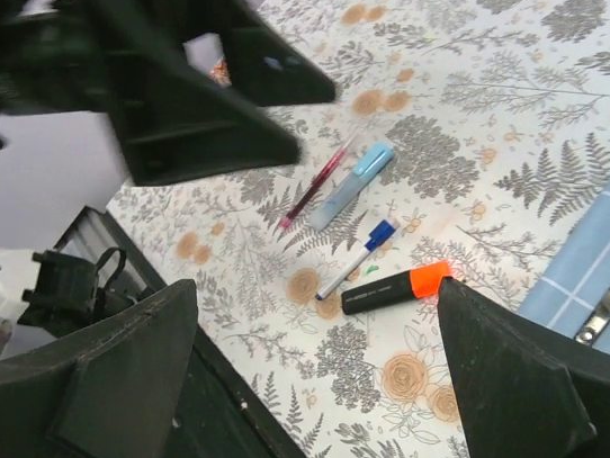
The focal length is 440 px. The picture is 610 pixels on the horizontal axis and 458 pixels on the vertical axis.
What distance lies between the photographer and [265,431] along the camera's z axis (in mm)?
420

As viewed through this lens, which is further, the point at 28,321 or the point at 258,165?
the point at 28,321

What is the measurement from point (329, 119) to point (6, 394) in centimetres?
53.0

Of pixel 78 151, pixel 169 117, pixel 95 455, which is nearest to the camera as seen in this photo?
pixel 95 455

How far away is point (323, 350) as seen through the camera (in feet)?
1.38

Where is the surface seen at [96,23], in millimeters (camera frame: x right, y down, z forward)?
(-86, -85, 184)

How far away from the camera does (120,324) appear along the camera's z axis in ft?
0.33

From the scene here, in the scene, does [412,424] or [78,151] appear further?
[78,151]

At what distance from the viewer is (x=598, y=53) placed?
1.304 ft

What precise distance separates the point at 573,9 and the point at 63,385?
1.758ft

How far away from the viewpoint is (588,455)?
0.06m

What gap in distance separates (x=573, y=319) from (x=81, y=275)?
0.49 metres

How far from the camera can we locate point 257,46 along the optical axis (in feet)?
0.93

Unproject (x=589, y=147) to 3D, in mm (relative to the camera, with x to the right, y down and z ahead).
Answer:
(242, -69, 364)

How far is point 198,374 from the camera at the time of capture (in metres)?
0.50

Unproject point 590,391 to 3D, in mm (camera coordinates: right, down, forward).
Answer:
(42, 24, 62)

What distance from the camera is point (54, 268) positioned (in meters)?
0.49

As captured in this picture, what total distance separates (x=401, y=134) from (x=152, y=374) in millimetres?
426

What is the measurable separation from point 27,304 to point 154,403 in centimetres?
43.4

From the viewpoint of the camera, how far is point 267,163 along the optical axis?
217 mm

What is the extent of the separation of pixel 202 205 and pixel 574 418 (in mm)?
595

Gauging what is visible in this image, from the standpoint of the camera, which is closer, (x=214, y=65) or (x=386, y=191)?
(x=386, y=191)

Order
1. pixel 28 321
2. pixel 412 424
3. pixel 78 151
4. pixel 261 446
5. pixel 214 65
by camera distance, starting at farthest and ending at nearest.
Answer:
pixel 214 65, pixel 78 151, pixel 28 321, pixel 261 446, pixel 412 424
